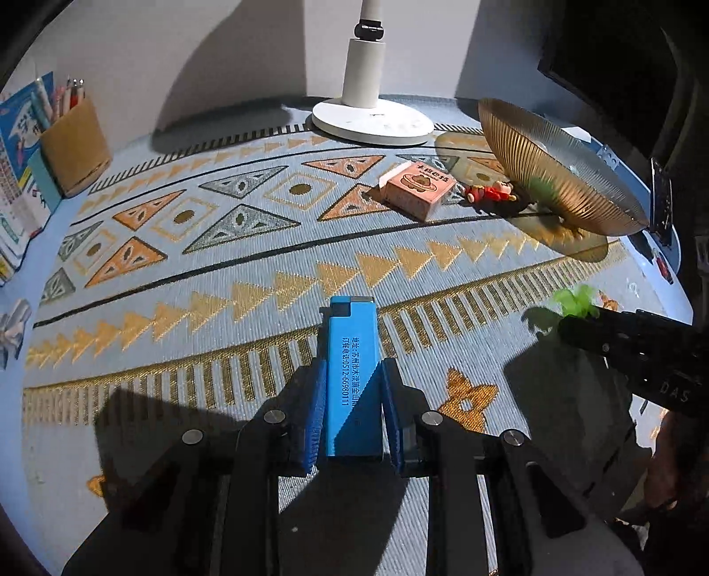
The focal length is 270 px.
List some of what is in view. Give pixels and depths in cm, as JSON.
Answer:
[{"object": "patterned cloth", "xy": [266, 275], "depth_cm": 15.7}, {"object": "blue lighter", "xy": [352, 368], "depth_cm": 11.6}]

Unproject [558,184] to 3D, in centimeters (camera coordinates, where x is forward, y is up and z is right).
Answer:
(17.6, 9.9, 18.4)

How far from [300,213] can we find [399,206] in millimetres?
76

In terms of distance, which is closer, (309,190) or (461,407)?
(461,407)

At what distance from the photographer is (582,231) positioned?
0.233 metres

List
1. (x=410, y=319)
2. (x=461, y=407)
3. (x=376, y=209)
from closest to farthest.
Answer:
1. (x=461, y=407)
2. (x=410, y=319)
3. (x=376, y=209)

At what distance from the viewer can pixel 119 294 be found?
5.42 inches

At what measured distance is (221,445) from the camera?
0.214 feet

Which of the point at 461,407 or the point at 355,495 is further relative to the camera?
the point at 461,407

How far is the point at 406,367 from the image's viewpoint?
0.436 ft

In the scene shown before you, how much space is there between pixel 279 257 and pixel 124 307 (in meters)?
0.114

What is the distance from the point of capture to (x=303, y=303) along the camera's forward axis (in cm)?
14.9

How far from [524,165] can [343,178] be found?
173 millimetres

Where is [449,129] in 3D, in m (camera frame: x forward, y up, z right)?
(0.329, 0.245, 0.144)

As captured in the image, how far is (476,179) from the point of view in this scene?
9.85 inches

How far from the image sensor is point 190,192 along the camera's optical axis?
0.656 ft

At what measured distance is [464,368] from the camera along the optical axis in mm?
135

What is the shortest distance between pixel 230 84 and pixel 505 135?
0.355 meters
